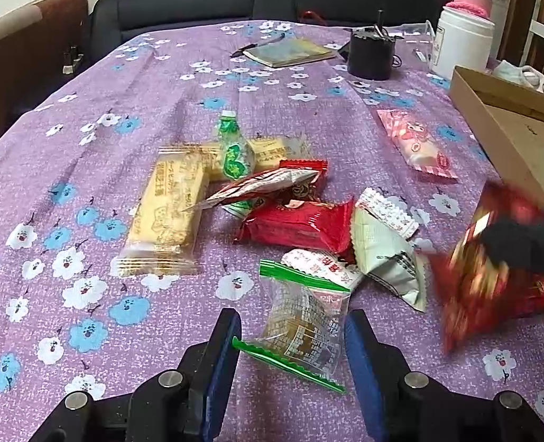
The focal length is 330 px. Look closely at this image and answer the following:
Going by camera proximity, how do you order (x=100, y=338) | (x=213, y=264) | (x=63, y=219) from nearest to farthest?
(x=100, y=338), (x=213, y=264), (x=63, y=219)

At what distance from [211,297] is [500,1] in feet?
6.723

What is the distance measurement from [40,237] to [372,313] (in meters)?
0.212

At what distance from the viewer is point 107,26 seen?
1.195 meters

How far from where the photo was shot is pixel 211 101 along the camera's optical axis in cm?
29.8

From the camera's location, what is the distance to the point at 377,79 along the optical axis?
0.361m

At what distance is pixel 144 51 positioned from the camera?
0.465 m

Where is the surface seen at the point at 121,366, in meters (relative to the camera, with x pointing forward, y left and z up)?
(0.126, 0.070, -0.065)

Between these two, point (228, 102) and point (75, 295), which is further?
point (228, 102)

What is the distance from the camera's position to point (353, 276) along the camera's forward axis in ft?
0.493

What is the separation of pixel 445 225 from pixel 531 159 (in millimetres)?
162

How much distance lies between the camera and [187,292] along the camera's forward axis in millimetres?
156

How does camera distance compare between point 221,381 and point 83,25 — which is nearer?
point 221,381

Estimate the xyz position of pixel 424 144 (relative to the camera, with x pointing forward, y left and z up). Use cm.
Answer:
(22.3, -11.5, 5.9)

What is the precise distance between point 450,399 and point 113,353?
13.8cm

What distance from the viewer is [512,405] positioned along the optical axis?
0.055 meters

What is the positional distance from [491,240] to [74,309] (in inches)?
7.50

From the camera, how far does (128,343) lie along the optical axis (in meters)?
0.135

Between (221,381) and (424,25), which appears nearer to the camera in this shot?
(221,381)

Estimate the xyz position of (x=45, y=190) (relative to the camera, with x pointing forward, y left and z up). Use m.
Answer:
(0.213, 0.182, 0.026)

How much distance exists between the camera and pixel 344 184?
0.706 feet

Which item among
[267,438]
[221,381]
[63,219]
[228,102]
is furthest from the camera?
[228,102]

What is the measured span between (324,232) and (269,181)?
4.3cm
